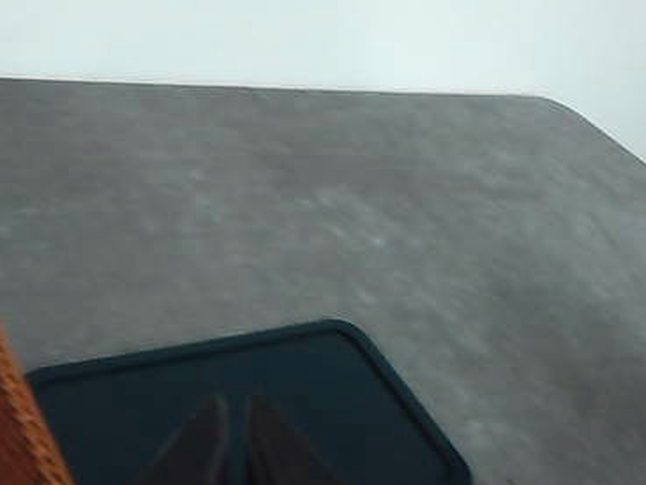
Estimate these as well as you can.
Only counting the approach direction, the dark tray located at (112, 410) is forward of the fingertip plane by 32 centimetres.
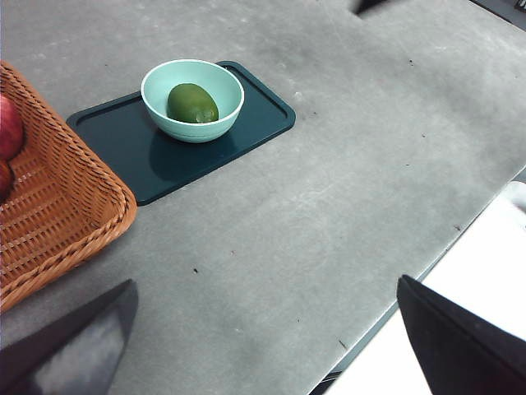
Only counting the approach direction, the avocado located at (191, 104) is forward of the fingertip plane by 36 centimetres.
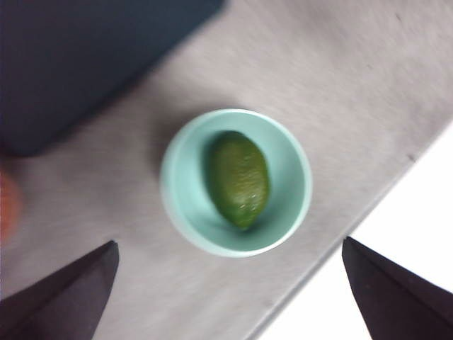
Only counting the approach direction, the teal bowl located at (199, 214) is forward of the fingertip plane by 16 centimetres.
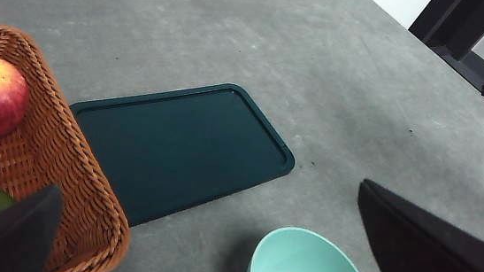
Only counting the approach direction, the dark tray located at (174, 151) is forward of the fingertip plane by 32 centimetres.
